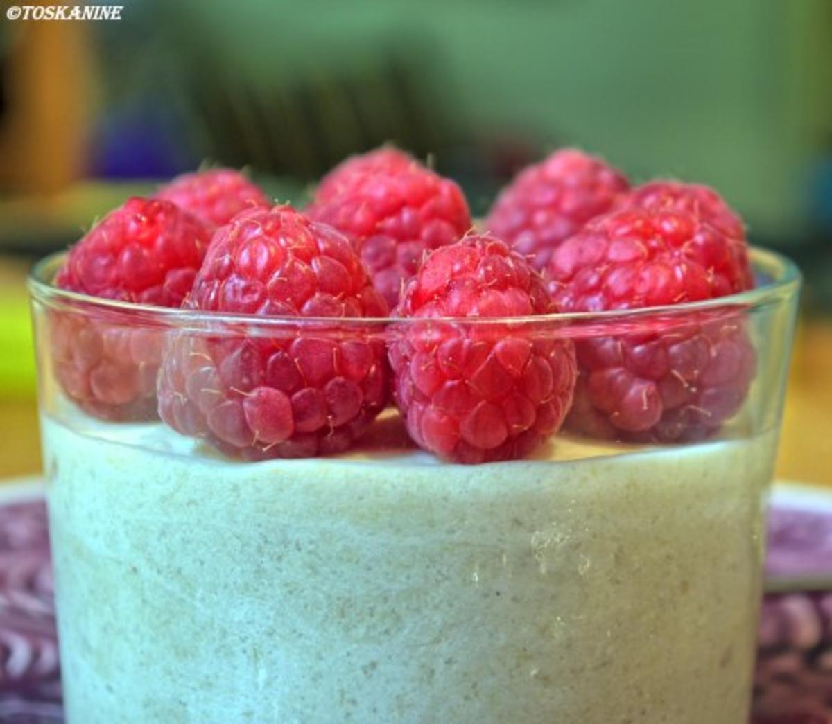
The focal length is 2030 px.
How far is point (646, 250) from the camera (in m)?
0.205
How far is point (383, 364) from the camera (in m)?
0.190
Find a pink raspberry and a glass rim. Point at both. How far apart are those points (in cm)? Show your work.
Pink raspberry: at (283, 361), depth ≈ 18.8 cm
Glass rim: at (178, 316), depth ≈ 19.1 cm
Offset in the image plane ≈ 1.1 cm
Depth offset = 19.1 - 18.8 = 0.3 cm
Distance = sqrt(offset in the image plane^2 + depth offset^2) = sqrt(1.1^2 + 0.3^2) = 1.1 cm
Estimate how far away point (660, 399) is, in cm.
19.7
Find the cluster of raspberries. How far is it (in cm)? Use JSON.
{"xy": [414, 312], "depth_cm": 19.1}
